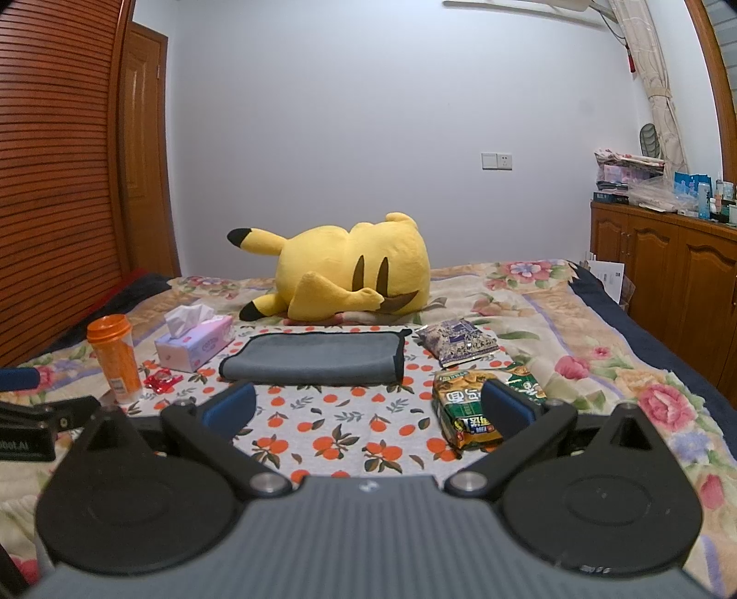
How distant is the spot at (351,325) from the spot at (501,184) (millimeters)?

1382 mm

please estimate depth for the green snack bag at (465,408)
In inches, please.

14.9 in

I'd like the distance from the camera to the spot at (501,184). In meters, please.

1.711 m

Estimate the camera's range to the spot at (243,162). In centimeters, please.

181.9 cm

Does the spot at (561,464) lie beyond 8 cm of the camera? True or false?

False

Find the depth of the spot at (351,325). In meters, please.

0.808 m

